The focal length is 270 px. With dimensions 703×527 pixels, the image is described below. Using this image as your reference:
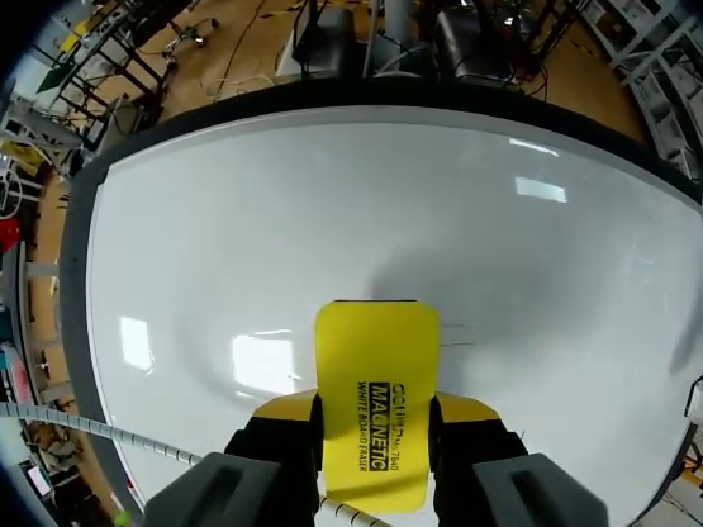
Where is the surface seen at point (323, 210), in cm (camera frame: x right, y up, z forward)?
(-1.8, 3.4, 17.0)

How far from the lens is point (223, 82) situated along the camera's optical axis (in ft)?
3.68

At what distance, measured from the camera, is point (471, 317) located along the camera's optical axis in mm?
152

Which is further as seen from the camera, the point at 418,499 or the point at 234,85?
the point at 234,85

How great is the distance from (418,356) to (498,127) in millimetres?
175

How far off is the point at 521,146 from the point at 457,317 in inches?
5.36

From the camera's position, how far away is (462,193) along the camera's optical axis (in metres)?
0.16

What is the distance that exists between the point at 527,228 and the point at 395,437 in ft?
0.50

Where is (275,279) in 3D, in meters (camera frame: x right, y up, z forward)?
(-0.050, -0.010, 0.170)

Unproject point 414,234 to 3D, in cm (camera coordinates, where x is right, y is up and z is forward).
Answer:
(3.9, 1.8, 16.1)

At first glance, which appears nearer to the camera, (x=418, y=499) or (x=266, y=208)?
(x=418, y=499)

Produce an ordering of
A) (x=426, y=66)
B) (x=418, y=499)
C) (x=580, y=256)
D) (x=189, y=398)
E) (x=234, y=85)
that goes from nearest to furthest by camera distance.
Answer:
(x=418, y=499)
(x=580, y=256)
(x=189, y=398)
(x=426, y=66)
(x=234, y=85)

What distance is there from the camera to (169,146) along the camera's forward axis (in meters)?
0.20

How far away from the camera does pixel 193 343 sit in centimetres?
17.5

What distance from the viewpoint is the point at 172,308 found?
0.18 meters

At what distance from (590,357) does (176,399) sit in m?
0.35

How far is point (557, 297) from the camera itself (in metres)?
0.14

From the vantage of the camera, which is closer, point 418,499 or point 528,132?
point 418,499

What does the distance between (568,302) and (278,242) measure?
0.21 metres

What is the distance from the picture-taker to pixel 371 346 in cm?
9.1

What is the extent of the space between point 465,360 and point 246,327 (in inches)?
5.79

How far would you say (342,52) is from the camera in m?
0.68

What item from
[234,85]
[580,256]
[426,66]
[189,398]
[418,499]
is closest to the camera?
[418,499]
